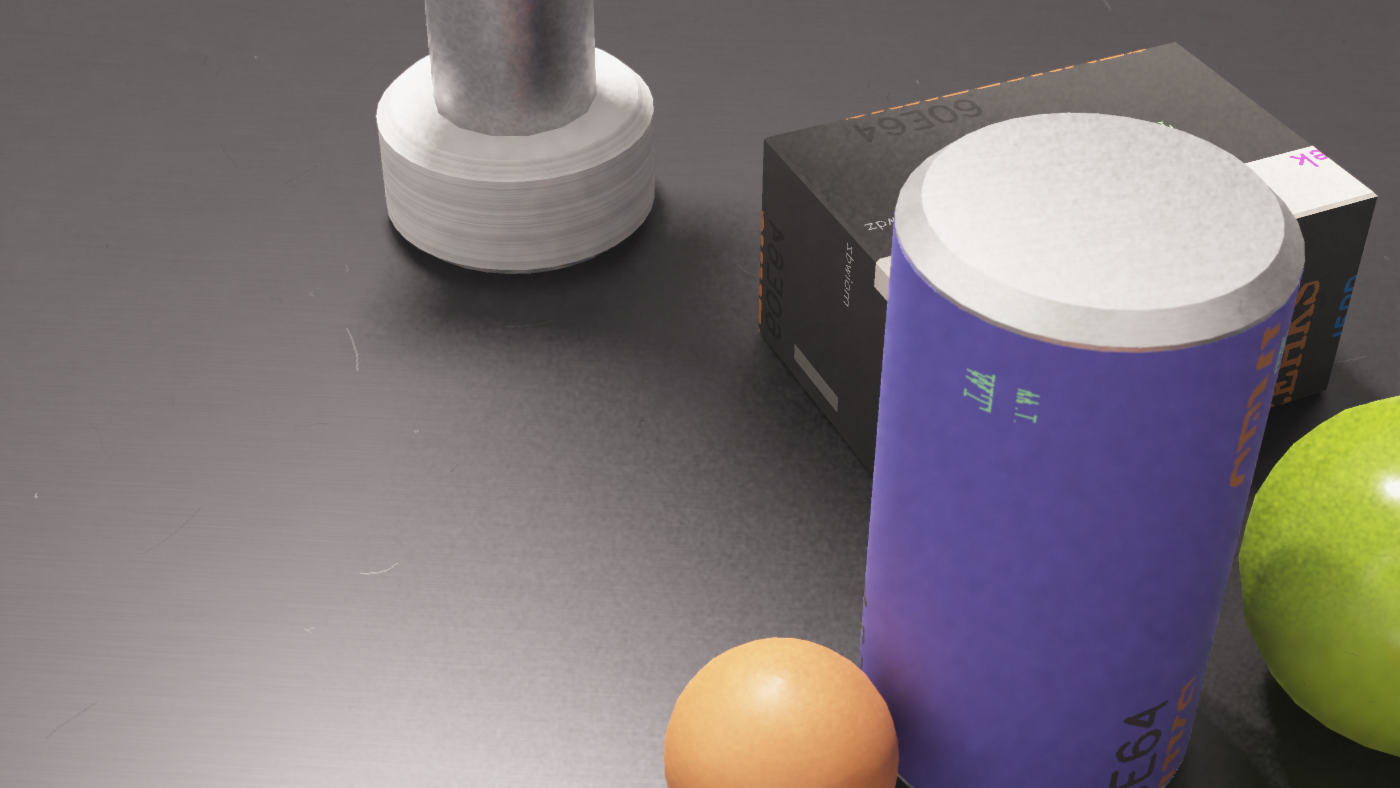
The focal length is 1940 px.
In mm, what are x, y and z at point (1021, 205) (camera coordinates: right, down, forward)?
(52, -31, 314)

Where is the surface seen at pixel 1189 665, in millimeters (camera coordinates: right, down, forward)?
(88, 49, 348)

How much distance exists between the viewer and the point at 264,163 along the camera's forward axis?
55.2 centimetres

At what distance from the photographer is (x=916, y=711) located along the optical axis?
0.36 meters

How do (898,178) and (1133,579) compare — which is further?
(898,178)

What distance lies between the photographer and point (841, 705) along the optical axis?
339 mm

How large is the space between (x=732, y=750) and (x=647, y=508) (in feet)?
0.36

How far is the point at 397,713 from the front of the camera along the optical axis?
1.280ft

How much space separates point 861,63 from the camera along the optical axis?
0.60 m

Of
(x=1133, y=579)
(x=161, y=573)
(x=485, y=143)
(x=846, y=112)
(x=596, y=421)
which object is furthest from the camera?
(x=846, y=112)

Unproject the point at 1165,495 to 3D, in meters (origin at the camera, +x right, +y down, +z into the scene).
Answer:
(0.075, 0.016, 0.312)

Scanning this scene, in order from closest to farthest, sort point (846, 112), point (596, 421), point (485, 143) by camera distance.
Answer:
point (596, 421) < point (485, 143) < point (846, 112)

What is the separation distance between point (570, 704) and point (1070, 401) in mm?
139

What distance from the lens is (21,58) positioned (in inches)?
23.56

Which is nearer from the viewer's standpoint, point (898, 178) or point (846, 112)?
point (898, 178)

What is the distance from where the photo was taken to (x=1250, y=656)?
403 millimetres

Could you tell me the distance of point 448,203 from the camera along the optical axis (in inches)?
19.50

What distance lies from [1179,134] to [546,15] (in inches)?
7.72

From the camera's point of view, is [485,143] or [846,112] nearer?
[485,143]

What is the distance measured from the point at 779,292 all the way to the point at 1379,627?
17.4cm

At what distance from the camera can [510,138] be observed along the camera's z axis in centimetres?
49.6

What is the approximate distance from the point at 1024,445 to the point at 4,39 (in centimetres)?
42.1

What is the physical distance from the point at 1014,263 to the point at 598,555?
15.4cm
